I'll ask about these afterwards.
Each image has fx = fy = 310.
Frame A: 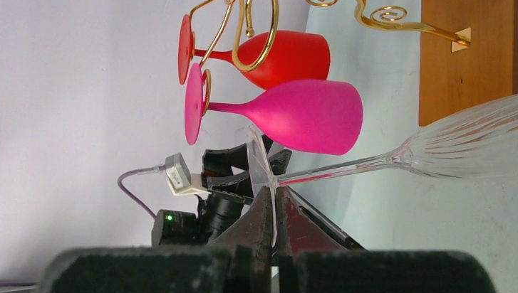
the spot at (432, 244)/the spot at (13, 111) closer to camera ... spot at (432, 244)
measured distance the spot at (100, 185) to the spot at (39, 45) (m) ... 0.319
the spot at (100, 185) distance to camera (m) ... 0.745
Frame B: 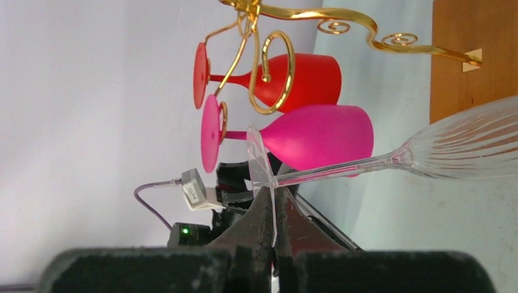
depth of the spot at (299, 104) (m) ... 0.365
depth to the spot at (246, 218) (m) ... 0.098
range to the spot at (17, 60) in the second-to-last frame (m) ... 0.627
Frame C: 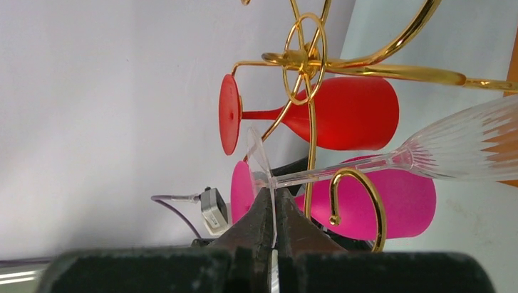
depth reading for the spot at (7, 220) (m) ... 0.705
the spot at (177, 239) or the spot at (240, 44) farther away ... spot at (177, 239)
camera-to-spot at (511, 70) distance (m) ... 0.340
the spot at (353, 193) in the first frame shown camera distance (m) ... 0.568
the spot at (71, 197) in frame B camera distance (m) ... 0.735
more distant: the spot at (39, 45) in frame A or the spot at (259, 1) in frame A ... spot at (259, 1) in frame A
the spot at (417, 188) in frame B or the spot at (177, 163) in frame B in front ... spot at (417, 188) in frame B
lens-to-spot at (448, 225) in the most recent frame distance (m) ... 0.433
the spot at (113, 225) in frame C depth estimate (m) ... 0.790
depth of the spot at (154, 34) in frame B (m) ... 0.697
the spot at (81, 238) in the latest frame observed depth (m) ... 0.782
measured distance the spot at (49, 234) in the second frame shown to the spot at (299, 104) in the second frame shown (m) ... 0.710
